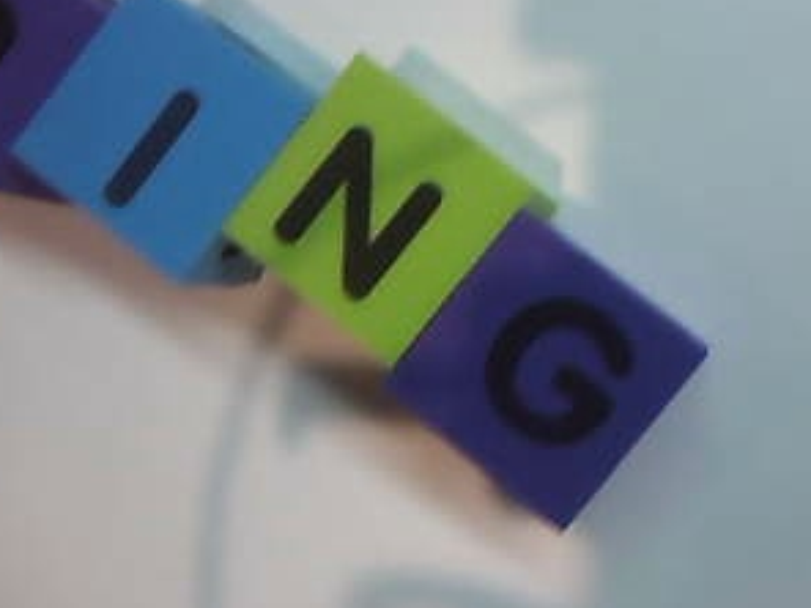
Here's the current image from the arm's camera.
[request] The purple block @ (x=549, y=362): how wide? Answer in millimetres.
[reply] 49 mm
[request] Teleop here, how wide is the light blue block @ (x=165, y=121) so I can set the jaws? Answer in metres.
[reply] 0.048 m
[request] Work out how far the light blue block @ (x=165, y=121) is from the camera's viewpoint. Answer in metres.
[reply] 0.274 m
